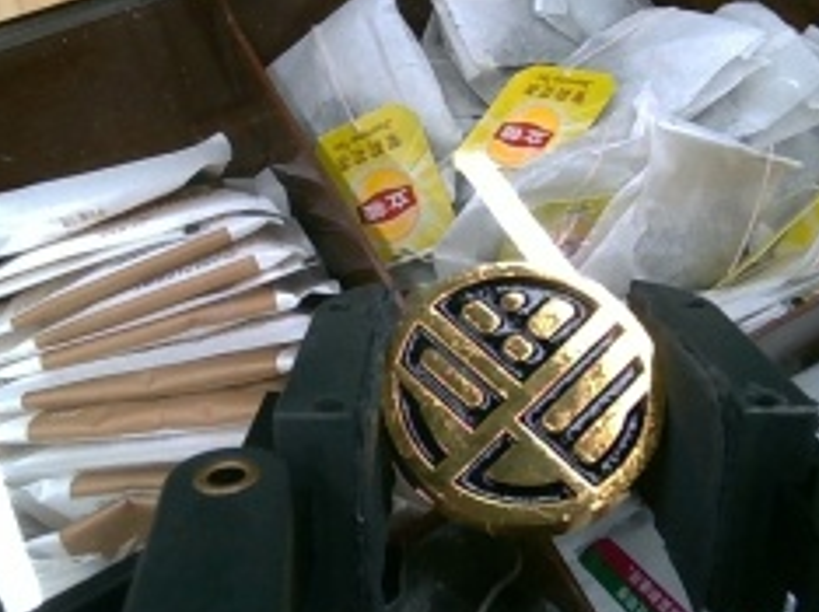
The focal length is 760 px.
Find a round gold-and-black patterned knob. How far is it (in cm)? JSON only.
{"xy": [519, 386], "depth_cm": 8.6}
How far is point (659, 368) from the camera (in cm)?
8.7
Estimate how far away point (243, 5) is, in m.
0.17
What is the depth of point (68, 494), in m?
0.11
